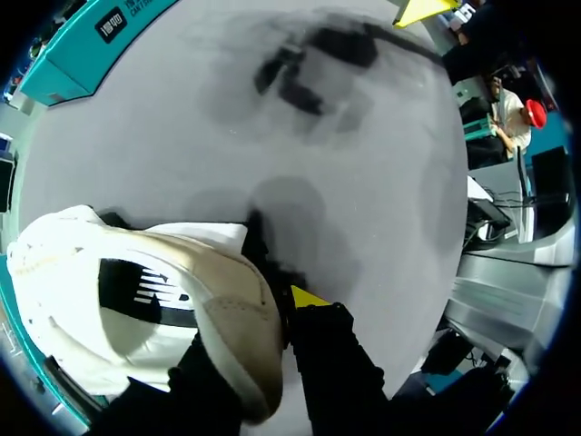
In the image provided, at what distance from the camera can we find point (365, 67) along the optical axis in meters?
0.183

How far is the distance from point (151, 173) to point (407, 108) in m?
0.321

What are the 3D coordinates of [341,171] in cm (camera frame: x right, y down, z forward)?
(5.7, -4.5, 17.8)

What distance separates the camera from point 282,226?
0.173m

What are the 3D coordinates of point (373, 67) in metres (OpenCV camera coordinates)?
(0.127, -0.209, 0.185)

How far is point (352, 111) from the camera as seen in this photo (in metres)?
0.180

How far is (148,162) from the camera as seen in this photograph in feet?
0.515

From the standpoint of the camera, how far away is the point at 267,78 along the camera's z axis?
0.557 ft

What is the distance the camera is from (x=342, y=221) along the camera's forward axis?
179mm

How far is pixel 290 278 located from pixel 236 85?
206 millimetres

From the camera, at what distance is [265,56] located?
169 millimetres

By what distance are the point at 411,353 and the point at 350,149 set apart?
12.54 inches

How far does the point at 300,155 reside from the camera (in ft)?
0.570

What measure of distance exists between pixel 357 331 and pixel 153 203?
0.853 ft

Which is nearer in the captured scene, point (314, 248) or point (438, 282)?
point (314, 248)

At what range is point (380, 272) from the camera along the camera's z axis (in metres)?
0.184

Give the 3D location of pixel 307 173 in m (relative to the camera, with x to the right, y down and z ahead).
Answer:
(0.023, -0.041, 0.175)

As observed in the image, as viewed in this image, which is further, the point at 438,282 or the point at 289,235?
the point at 438,282

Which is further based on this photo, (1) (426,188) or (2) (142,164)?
(1) (426,188)

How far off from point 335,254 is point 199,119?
0.191 metres

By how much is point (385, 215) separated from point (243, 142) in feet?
0.531
